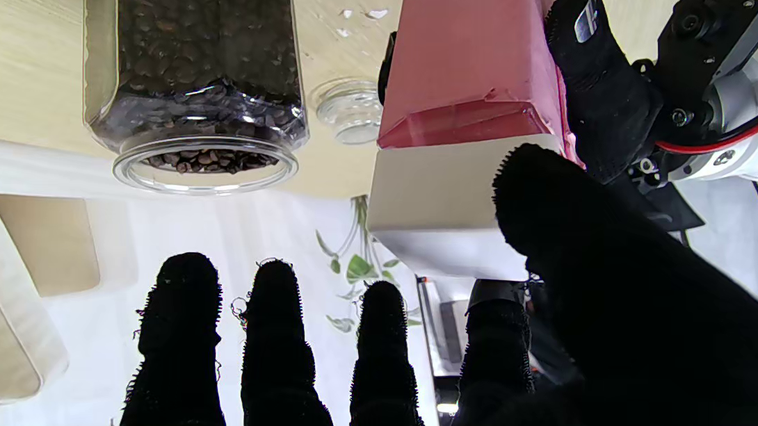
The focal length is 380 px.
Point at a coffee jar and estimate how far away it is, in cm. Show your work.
Position in the image: (195, 107)
Opposite edges: (84, 75), (299, 75)
Apparent size = 299 - 84 = 215 px
Actual size ≈ 10.6 cm
Distance from the camera = focal length · actual size / apparent size = 380 · 10.6 / 215 = 18.7 cm
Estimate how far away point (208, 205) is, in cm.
64.4
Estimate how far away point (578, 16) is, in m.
0.14
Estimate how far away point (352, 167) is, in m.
0.74
